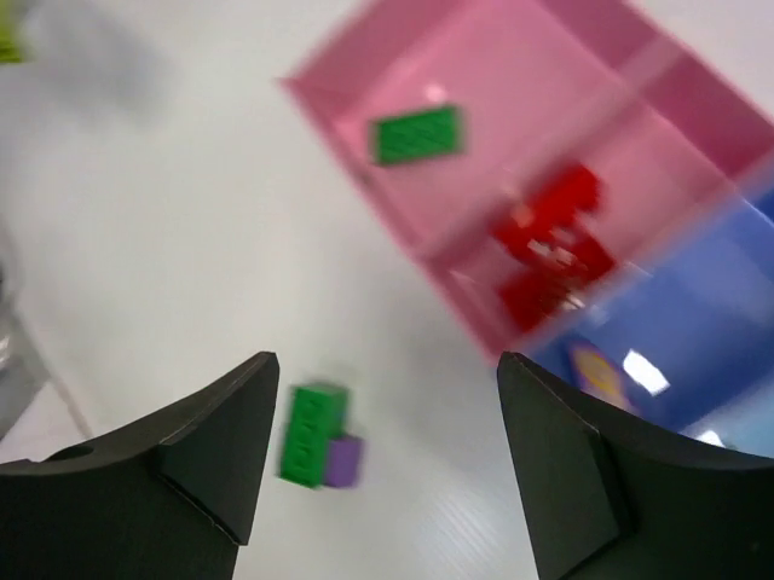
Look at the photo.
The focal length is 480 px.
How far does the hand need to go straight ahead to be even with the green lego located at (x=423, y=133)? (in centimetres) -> The green lego located at (x=423, y=133) is 21.5 centimetres ahead.
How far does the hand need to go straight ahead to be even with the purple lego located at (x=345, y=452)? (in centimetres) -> The purple lego located at (x=345, y=452) is 5.0 centimetres ahead.
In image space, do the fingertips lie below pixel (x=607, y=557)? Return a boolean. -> False.
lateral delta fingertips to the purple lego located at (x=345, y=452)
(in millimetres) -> It comes to 31 millimetres left.
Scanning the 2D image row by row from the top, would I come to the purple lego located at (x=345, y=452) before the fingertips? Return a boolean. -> False.
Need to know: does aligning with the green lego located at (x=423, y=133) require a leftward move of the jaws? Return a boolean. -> false
